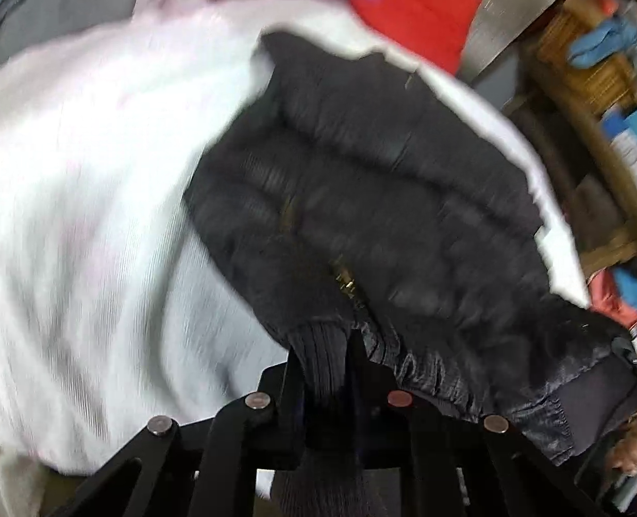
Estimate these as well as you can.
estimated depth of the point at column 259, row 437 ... 3 in
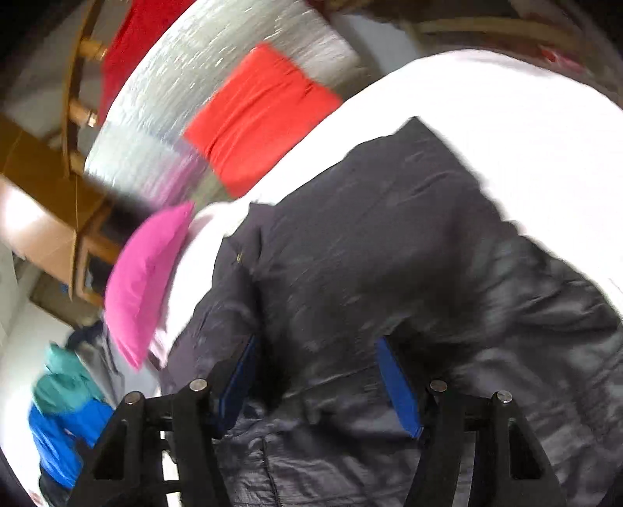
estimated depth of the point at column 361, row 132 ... 12 in
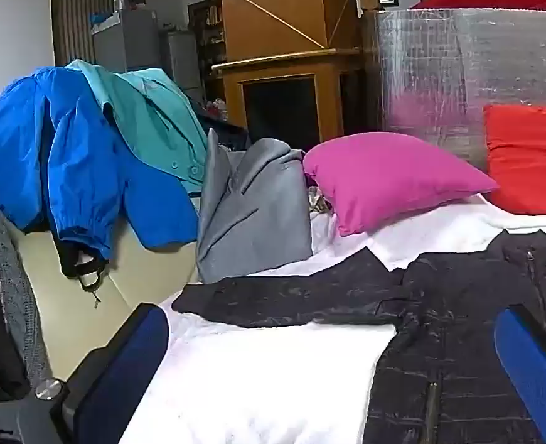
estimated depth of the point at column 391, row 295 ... 23 in
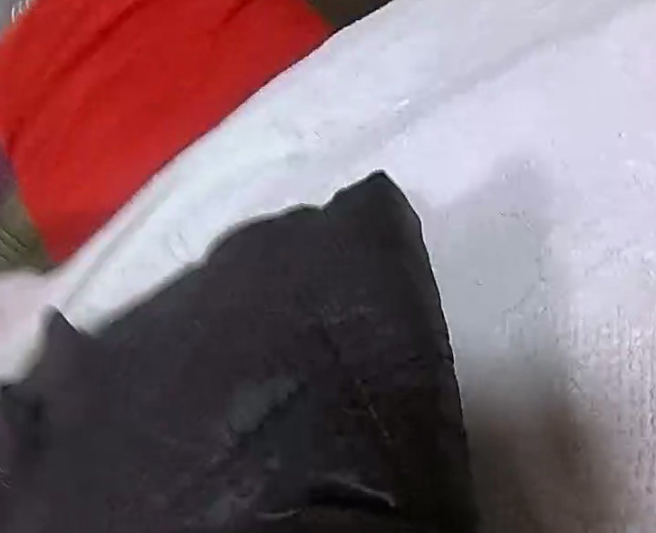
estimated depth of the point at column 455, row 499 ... 4 in
